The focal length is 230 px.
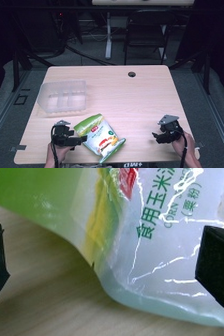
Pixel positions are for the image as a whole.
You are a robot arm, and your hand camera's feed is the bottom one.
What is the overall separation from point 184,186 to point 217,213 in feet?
0.090

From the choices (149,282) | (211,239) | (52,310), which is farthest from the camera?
(149,282)

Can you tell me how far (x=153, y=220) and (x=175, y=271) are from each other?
0.034 m

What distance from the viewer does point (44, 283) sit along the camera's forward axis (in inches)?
5.05

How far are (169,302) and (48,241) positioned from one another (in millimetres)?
83

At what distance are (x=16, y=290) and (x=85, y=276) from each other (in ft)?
0.134

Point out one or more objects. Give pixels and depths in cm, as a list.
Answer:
- bag (157, 210): 15.5 cm

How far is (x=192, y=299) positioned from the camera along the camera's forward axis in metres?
0.153

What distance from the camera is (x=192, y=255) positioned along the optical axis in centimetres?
15.4

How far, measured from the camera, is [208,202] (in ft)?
0.515

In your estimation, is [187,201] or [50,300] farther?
[187,201]

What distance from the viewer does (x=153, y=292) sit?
0.147 m

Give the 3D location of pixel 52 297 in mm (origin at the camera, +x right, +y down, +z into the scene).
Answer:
(-34, 26, 128)

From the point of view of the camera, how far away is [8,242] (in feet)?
0.405

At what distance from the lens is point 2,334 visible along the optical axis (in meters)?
0.111

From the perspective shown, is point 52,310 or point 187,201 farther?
point 187,201

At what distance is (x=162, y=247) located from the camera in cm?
15.2

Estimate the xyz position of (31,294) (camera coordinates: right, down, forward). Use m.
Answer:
(-0.044, 0.023, 0.123)
